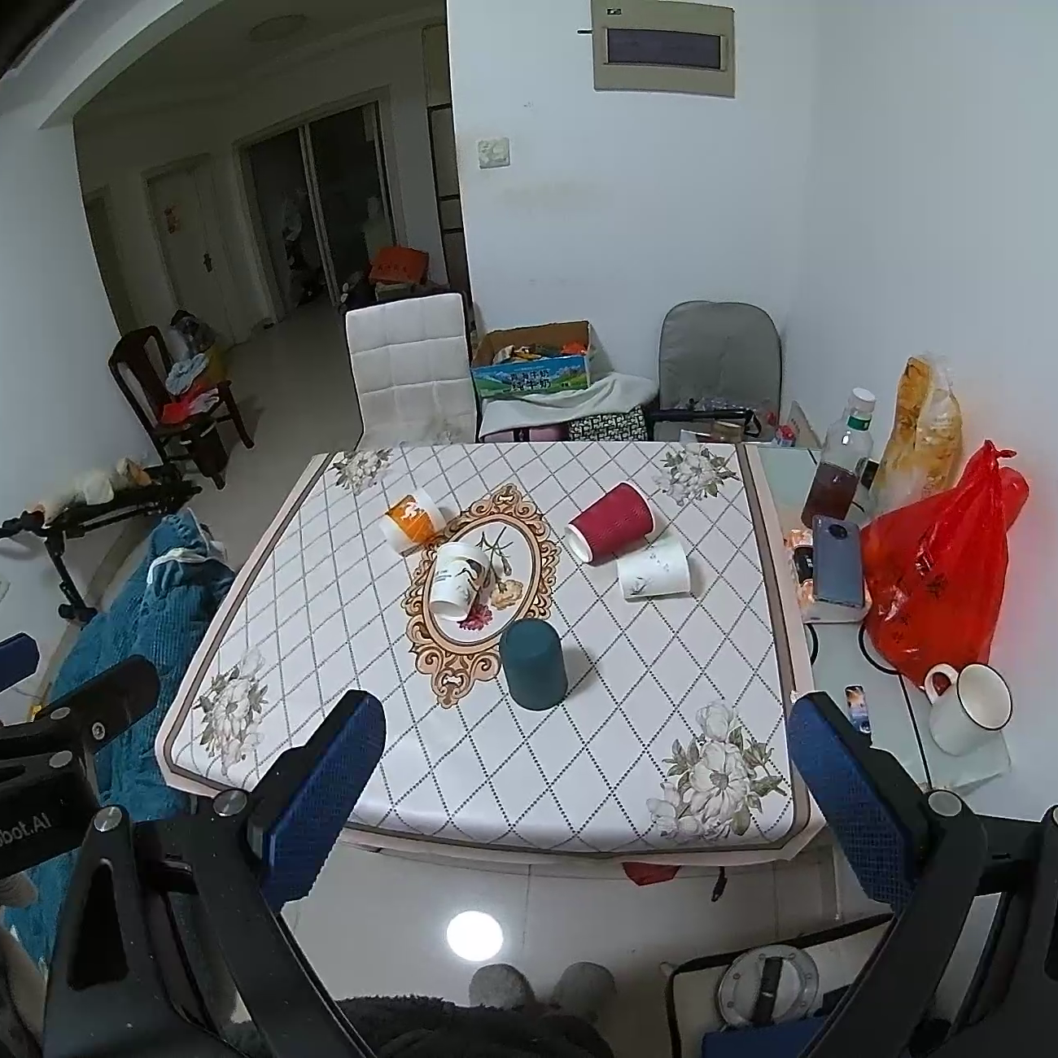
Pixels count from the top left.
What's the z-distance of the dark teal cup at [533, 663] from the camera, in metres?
about 0.547 metres
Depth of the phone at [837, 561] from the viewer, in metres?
about 0.683 metres
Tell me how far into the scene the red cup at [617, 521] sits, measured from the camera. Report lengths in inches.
about 29.4 inches
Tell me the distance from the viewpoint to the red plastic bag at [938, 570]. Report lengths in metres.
about 0.535 metres
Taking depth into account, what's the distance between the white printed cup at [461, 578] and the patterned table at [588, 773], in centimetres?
about 32.7 centimetres
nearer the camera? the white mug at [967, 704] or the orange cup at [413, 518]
the white mug
